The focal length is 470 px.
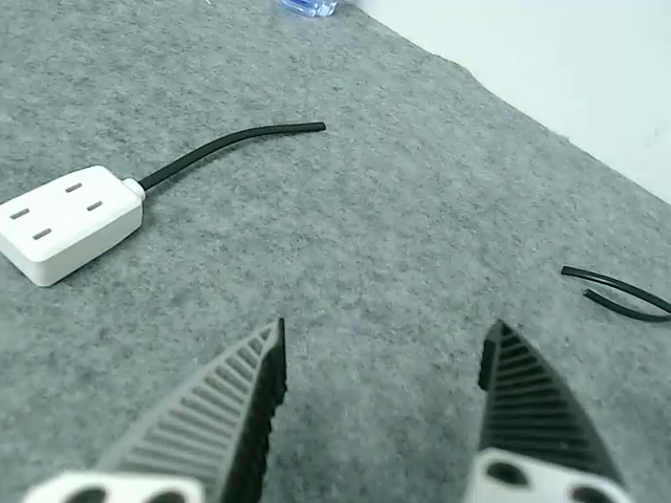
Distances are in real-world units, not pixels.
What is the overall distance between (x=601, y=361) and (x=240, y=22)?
12.01 inches

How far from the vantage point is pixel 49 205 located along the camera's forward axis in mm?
175

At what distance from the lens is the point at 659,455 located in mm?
231

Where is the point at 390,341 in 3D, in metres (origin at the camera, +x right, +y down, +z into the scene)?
(0.026, 0.040, 0.214)

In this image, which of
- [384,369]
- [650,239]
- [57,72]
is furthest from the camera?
[650,239]

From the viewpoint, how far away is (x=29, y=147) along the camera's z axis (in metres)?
0.209

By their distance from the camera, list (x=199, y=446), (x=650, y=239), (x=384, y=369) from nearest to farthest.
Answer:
(x=199, y=446) < (x=384, y=369) < (x=650, y=239)

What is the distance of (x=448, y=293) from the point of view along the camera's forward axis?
243 mm

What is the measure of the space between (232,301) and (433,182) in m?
0.155

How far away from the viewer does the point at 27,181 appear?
0.652ft

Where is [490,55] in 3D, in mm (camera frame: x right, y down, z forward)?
(128, -161, 387)

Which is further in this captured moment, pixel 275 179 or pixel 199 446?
pixel 275 179

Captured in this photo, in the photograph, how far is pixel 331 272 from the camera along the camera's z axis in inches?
8.84

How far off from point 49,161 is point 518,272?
9.64 inches

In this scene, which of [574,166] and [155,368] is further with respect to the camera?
[574,166]

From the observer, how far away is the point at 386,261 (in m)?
0.241

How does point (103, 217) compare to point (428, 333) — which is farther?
point (428, 333)

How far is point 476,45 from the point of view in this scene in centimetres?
38.7

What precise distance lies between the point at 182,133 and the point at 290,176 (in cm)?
5.9

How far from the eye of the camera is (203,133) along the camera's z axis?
249 mm

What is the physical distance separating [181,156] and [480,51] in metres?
0.276

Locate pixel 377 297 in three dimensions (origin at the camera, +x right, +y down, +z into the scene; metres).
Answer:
(0.022, 0.021, 0.226)

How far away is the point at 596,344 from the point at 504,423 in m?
0.205
